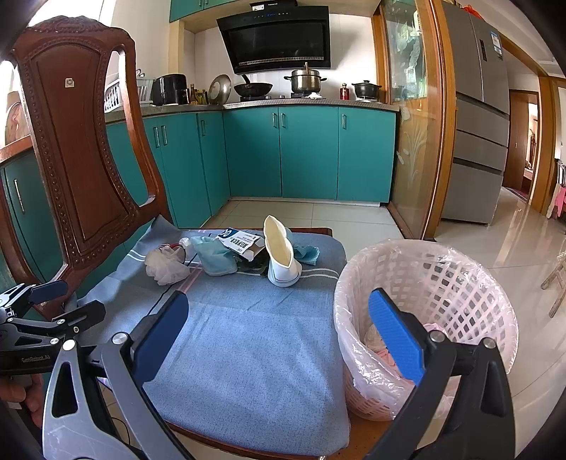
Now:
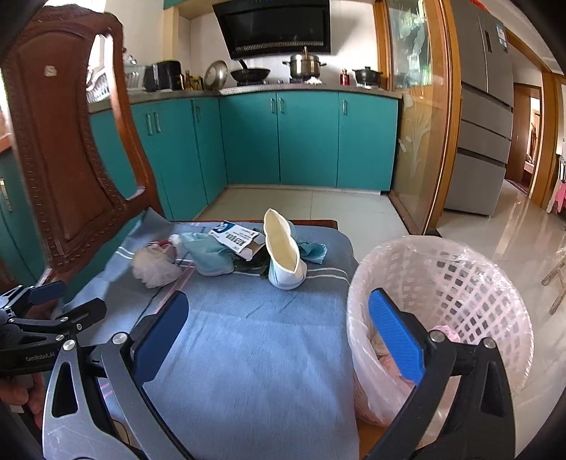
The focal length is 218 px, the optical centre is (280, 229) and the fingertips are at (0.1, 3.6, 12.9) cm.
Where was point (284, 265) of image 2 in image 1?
[280, 261]
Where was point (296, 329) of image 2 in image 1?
[292, 320]
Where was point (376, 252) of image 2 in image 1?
[363, 253]
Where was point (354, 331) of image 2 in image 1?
[340, 316]
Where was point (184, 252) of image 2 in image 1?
[193, 254]
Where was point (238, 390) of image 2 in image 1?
[238, 371]
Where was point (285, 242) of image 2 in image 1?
[282, 244]
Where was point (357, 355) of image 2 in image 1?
[341, 336]
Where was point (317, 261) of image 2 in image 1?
[311, 263]
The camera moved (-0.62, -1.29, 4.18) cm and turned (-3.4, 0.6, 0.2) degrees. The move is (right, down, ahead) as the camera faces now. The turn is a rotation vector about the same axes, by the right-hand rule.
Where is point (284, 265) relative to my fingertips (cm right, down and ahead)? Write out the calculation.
Same point in image 1: (280, 261)
Lens distortion: small
Without the rotation = (280, 261) rotated by (3.4, -0.6, -0.2) degrees = (278, 248)
Shift in y = 248 - 265 = -17 px
Pixels from centre = 248 - 229 = 19 px
Depth = (focal length · move down - pixels from centre · move ahead) / shift = (218 · (-1.29) - 19 · 4.18) / (-17) = (-281.22 - 79.42) / (-17) = -360.64 / (-17) = 21.2 cm
Right of the camera = (x - centre x) · depth / focal length = (284 - 280) · 21.2 / 218 = 0.4 cm
Down from the camera = (y - centre y) · depth / focal length = (265 - 229) · 21.2 / 218 = 3.5 cm
From the fingertips = (right, down, depth) - fingertips = (0.4, 3.5, 21.2) - (0.1, 3.6, 12.9) = (0.3, -0.1, 8.3) cm
Between the fingers? no
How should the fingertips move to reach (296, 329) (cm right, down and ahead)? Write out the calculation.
Same point in image 1: (292, 320)
Lens distortion: too large to triangulate
Estimated depth ≈ 22.8 cm
Right of the camera ≈ 1.9 cm
Down from the camera ≈ 11.3 cm
From the fingertips = (right, down, depth) - fingertips = (1.9, 11.3, 22.8) - (0.1, 3.6, 12.9) = (1.8, 7.7, 9.9) cm
Between the fingers? no
